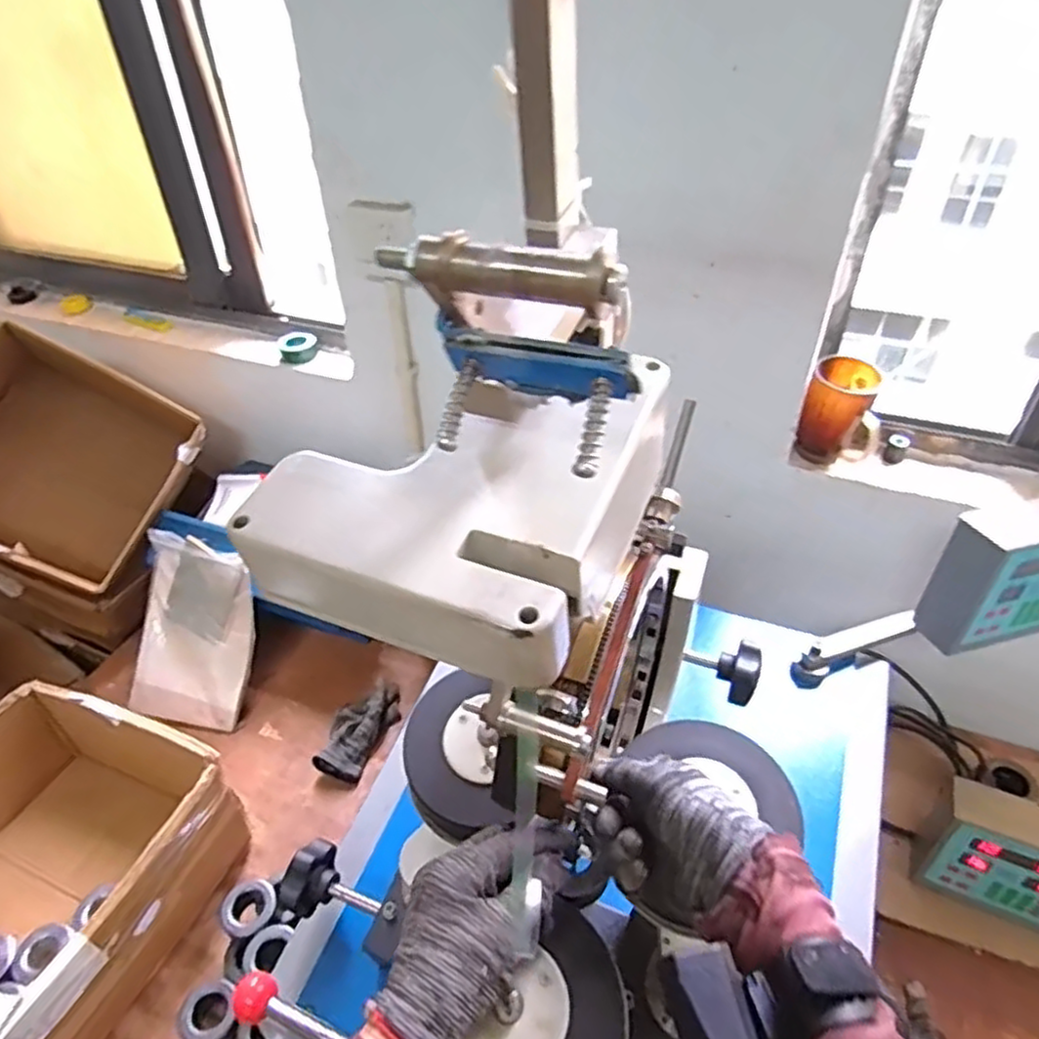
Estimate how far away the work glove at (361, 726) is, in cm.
100.9
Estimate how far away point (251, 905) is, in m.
0.783
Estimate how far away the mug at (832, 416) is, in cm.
85.2
